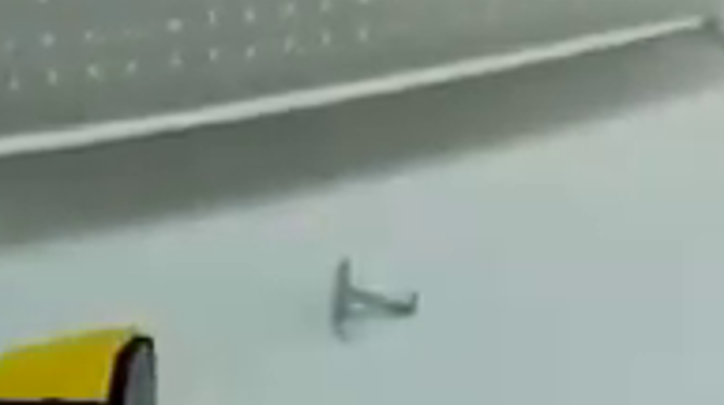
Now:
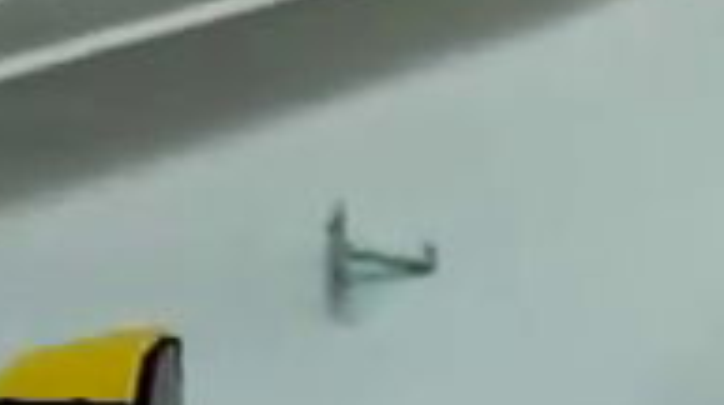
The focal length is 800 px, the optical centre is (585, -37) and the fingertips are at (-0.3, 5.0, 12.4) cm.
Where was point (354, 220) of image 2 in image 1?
[357, 268]
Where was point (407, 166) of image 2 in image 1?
[418, 235]
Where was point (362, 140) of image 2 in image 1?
[380, 213]
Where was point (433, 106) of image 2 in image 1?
[435, 194]
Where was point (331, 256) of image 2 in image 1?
[337, 297]
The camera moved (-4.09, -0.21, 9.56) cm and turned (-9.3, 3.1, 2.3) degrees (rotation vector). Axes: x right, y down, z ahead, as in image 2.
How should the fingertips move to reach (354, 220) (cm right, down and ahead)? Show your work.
Same point in image 1: (357, 268)
Lens distortion: too large to triangulate
Estimated depth ≈ 30.4 cm
Right of the camera ≈ -9.4 cm
Down from the camera ≈ 10.4 cm
Offset = (right, down, depth) - fingertips = (-9.4, 10.4, 30.4) - (-0.3, 5.0, 12.4) = (-9.1, 5.4, 18.0) cm
Between the fingers? no
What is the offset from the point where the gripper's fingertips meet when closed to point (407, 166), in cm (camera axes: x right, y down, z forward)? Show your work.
Same point in image 1: (418, 235)
Lens distortion: too large to triangulate
Estimated depth ≈ 33.5 cm
Right of the camera ≈ -7.8 cm
Down from the camera ≈ 8.9 cm
Offset = (right, down, depth) - fingertips = (-7.8, 8.9, 33.5) - (-0.3, 5.0, 12.4) = (-7.5, 3.9, 21.1) cm
Between the fingers? no
